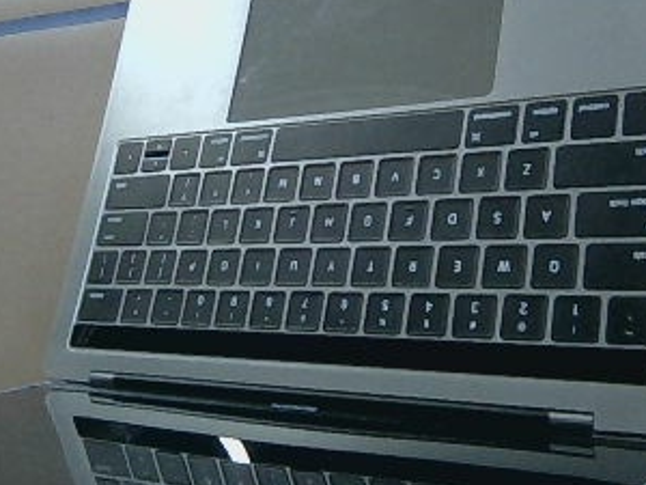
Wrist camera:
Identify the one closer to the camera: the laptop located at (395,240) or the spot at (117,173).
Answer:
The laptop located at (395,240).
How far from the spot at (117,173) is the laptop located at (395,240)?
Answer:
16.9 centimeters.
From the camera's point of view, which is nearer: the spot at (582,283) or the spot at (177,279)?
Answer:
The spot at (582,283).
The spot at (177,279) from the spot at (601,46), distance?
Answer:
20.8 centimeters.
Between the spot at (194,57) and the spot at (278,365), which is further from where the shot was taken?
Answer:
The spot at (194,57).
How far away does the spot at (601,46) sit from the point where this was shot?
Answer:
36.3 centimeters.
In this picture, how far from the camera is the spot at (153,402)?
Answer:
43.5 centimeters.
